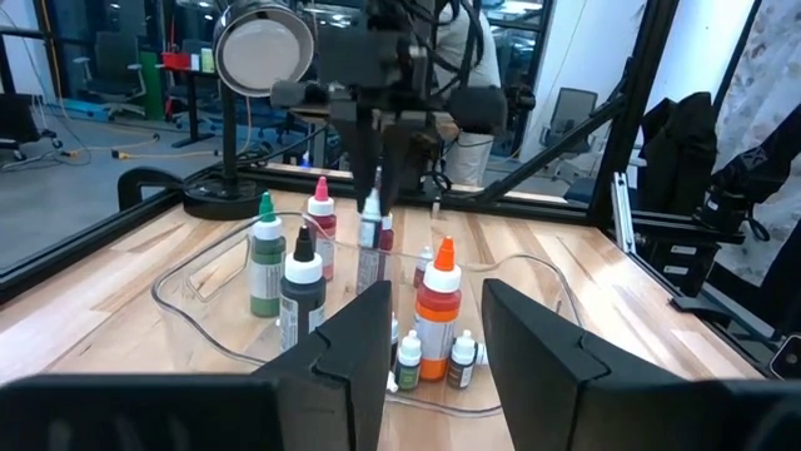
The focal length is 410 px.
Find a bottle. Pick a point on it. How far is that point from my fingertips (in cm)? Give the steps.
Where the fingertips would meet: at (441, 300), depth ≈ 11.0 cm
Bottle: at (438, 305), depth ≈ 31.1 cm
Forward = object depth - fingertip depth = 31.1 - 11.0 = 20.1 cm
Right of the fingertips ≈ 1.7 cm
Down from the fingertips ≈ 3.9 cm
Total distance = √(forward² + right² + down²) = √(20.1² + 1.7² + 3.9²) = 20.5 cm
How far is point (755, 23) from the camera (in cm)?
278.0
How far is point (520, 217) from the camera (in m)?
0.788
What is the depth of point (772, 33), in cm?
265.9
